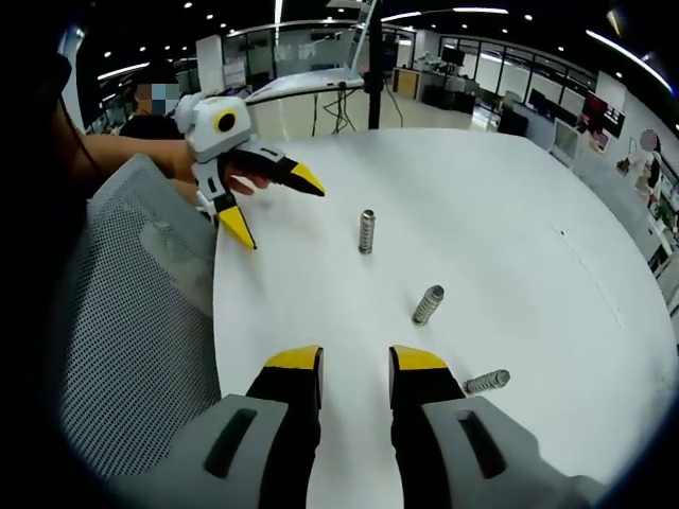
Prompt: depth from camera for pixel column 203, row 227
Response: roughly 28.0 cm

Prompt: Depth estimate for pixel column 198, row 119, please.
Response: roughly 15.8 cm

Prompt: What is the distance between the camera and pixel column 212, row 190?
Response: roughly 19.6 cm

Prompt: the depth at pixel column 202, row 235?
Response: roughly 28.1 cm

Prompt: Compare the depth of pixel column 458, row 378 and pixel column 276, row 133; which is closer to the camera?
Response: pixel column 458, row 378

